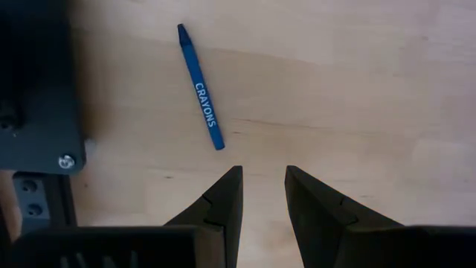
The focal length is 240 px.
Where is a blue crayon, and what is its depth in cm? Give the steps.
Pixel: (201, 88)
Opposite edges: (179, 24), (221, 149)
Size in pixels = sqrt((221 - 179)^2 + (149 - 24)^2) = 132 px
Real size: about 8.8 cm
Distance from the camera = focal length * real size / size in pixels = 240 * 8.8 / 132 = 16.0 cm
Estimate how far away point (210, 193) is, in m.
0.077
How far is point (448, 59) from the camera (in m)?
0.169
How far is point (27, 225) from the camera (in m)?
0.168
